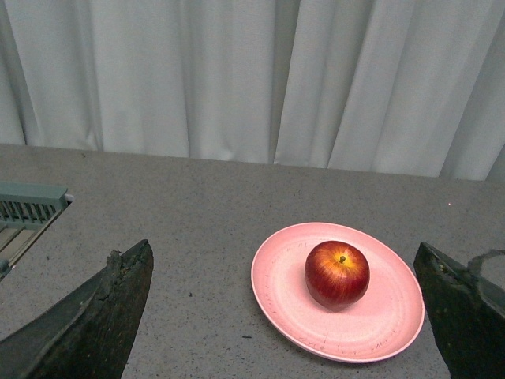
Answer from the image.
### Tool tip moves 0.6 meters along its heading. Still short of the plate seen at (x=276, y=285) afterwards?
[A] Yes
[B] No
B

